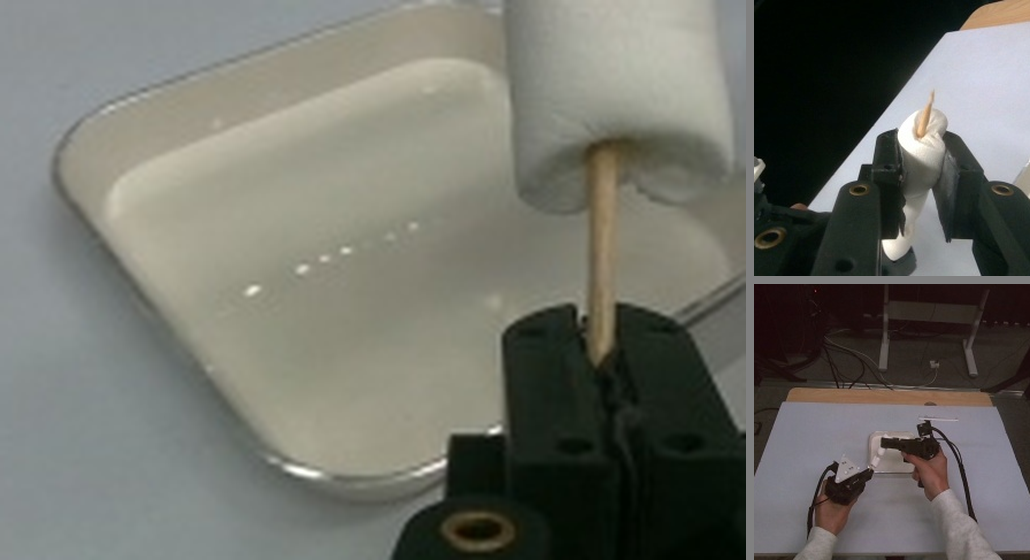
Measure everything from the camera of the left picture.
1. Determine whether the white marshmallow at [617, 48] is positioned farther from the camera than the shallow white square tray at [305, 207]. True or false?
false
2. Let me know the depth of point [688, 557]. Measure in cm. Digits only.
7.4
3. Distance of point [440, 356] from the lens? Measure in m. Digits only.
0.223
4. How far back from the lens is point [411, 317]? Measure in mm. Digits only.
232
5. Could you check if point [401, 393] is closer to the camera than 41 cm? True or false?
true
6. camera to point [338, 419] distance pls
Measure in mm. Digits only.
211
